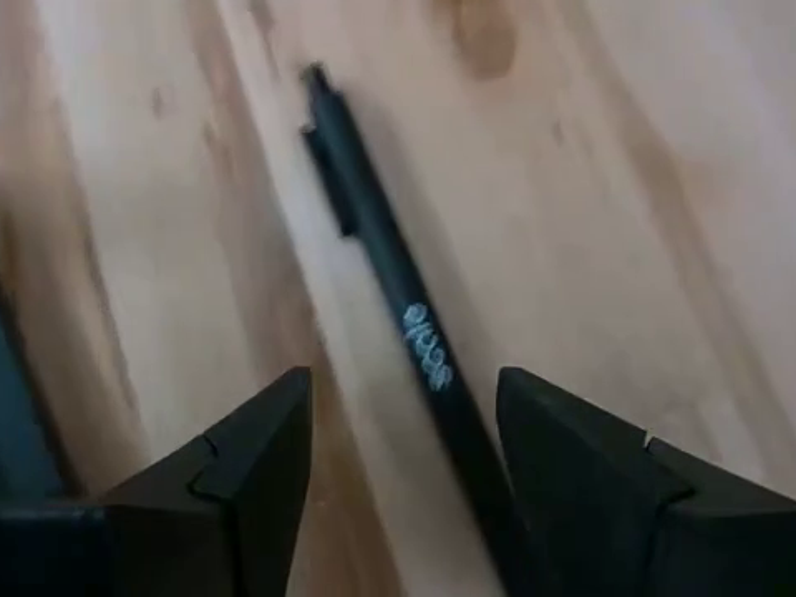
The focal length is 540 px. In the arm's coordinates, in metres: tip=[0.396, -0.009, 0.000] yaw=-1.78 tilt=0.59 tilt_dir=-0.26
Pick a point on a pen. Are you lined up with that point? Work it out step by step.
Pen: pixel (388, 284)
Going straight down, the gripper lands at: (408, 401)
Gap right in the picture ≈ -0.005 m
Gap up in the picture ≈ 0.027 m
Picture right, in the arm's axes = (cos(yaw), sin(yaw)) = (cos(-1.78), sin(-1.78)) = (-0.208, -0.978)
Picture up, in the arm's axes = (-sin(yaw), cos(yaw)) = (0.978, -0.208)
Move = gap right × picture right + gap up × picture up = -0.005 × (-0.208, -0.978) + 0.027 × (0.978, -0.208) = (0.027, -0.001) m
Target = tip + move = (0.396, -0.009) + (0.027, -0.001) = (0.423, -0.010) m
Distance to move = √(0.027² + (-0.001)²) = 0.027 m
Lined up (within 0.02 m)? 0.027 ≥ 0.02, so no
